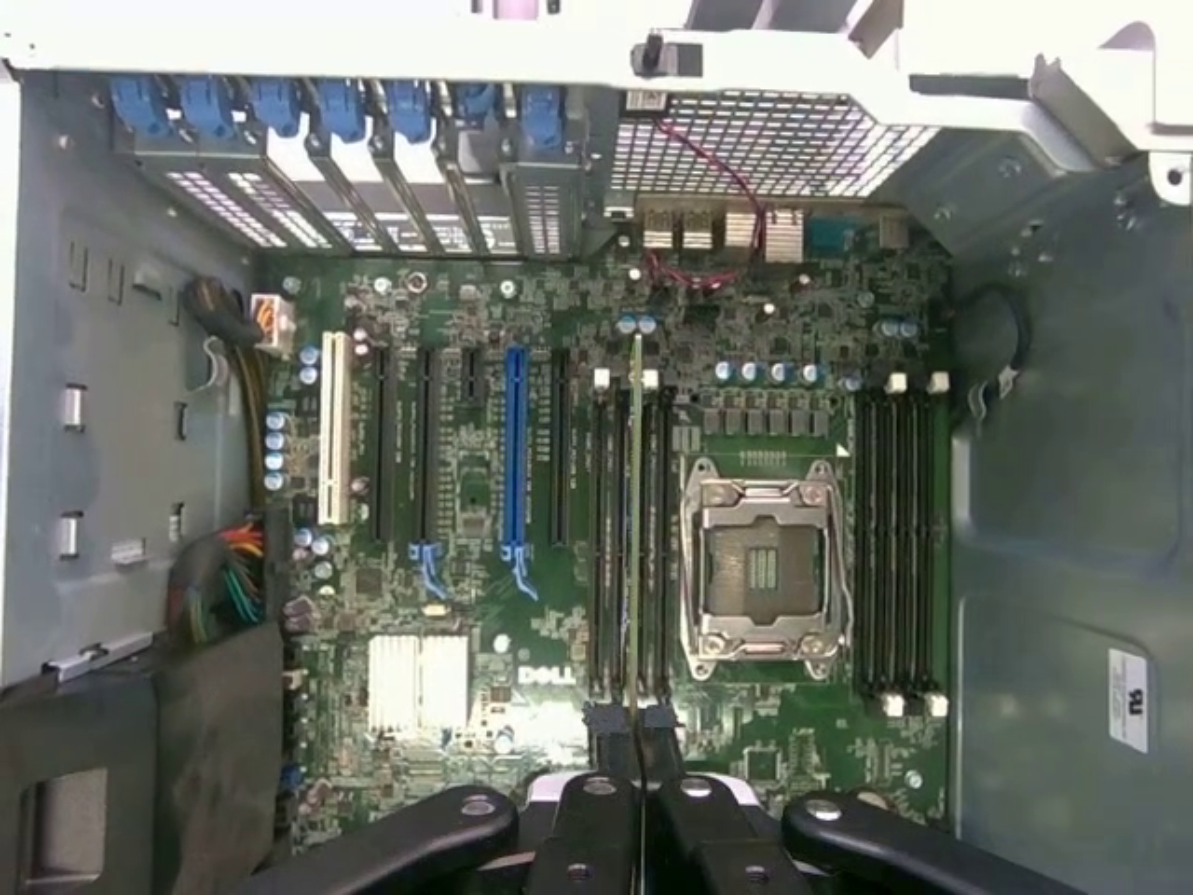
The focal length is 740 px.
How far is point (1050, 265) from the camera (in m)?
0.277
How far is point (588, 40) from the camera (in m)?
0.196
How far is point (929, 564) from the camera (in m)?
0.345
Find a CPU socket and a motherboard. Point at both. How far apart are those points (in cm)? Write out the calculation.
CPU socket: at (765, 592), depth ≈ 34.2 cm
Motherboard: at (586, 483), depth ≈ 34.3 cm
Gap in the image plane ≈ 9.8 cm
Depth gap = 34.3 - 34.2 = 0.1 cm
Total distance = sqrt(gap in the image plane^2 + depth gap^2) = sqrt(9.8^2 + 0.1^2) = 9.8 cm
